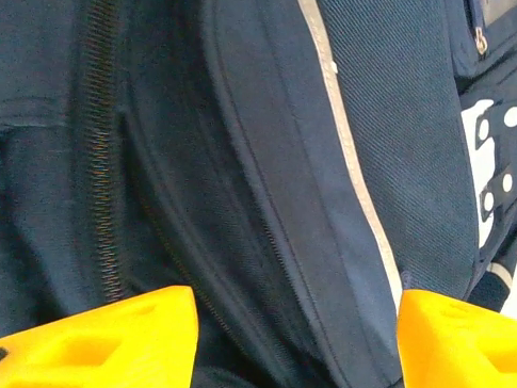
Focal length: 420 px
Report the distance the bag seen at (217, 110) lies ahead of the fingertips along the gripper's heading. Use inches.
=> I'd say 3 in.
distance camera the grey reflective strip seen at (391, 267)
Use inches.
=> About 8 in.
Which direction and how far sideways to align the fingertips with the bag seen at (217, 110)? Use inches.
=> Roughly 1 in to the left for the bag seen at (217, 110).
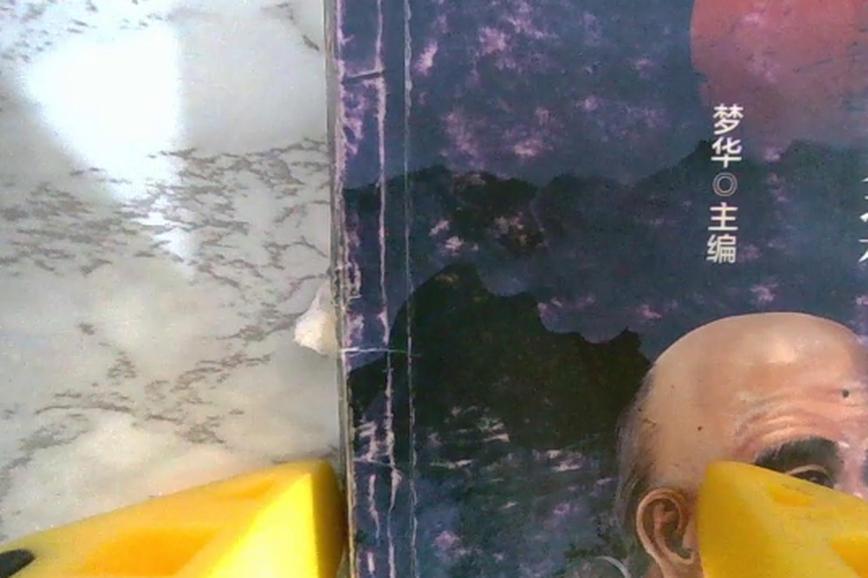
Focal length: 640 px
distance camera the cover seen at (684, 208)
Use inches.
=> About 3 in.
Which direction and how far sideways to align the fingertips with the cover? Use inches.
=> Roughly 1 in to the right for the cover.
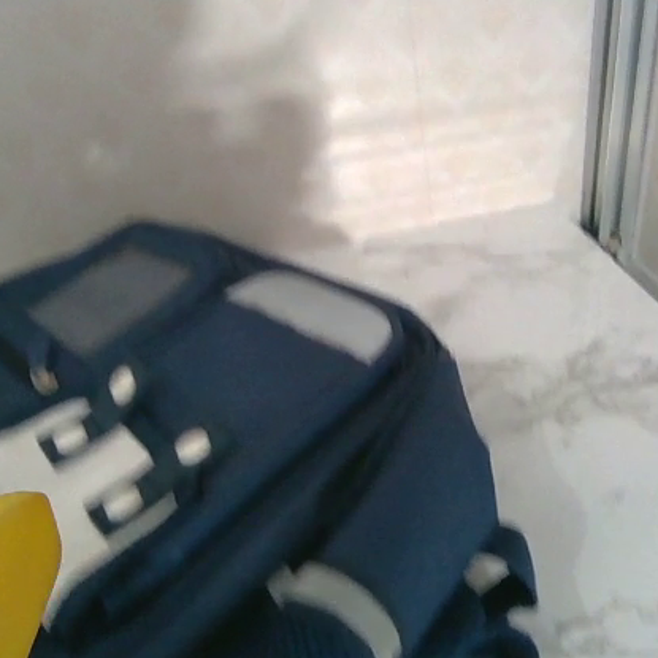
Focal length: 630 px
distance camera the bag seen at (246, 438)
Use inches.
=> About 10 in.
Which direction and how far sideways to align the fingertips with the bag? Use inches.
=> Roughly 2 in to the left for the bag.
